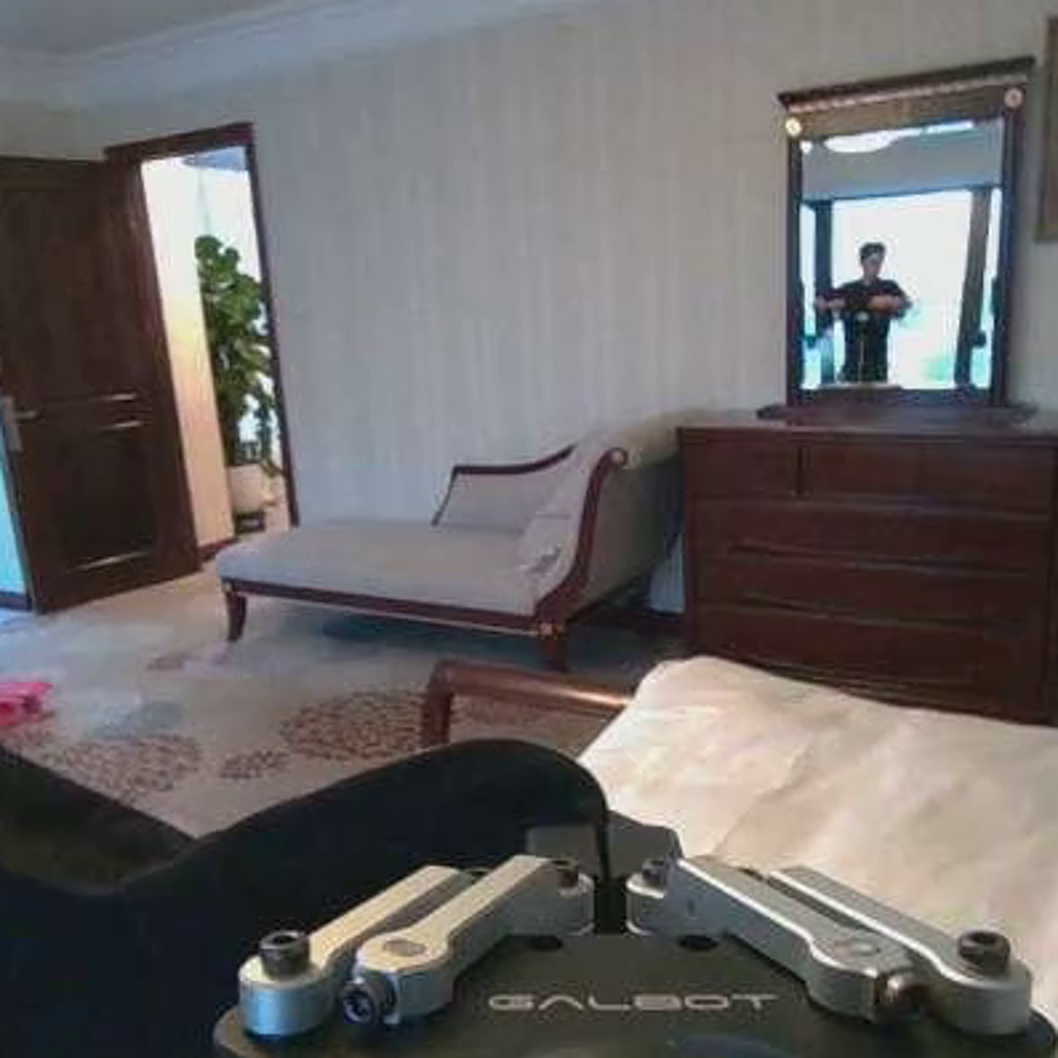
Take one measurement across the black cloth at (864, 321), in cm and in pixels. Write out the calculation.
Physical span ≈ 31.4 cm
Edge pixels: (864, 281), (864, 379)
Span in pixels = 379 − 281 = 98 px
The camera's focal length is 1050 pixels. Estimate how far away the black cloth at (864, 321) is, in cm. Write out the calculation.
Depth = focal length × physical span ÷ span in pixels = 1050 × 31.4 ÷ 98 = 336.4 cm
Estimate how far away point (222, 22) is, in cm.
431.1
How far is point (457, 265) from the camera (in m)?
4.110
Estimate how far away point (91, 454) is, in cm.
492.4
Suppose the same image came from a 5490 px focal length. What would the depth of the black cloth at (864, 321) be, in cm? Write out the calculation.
Depth = focal length × physical span ÷ span in pixels = 5490 × 31.4 ÷ 98 = 1759.0 cm
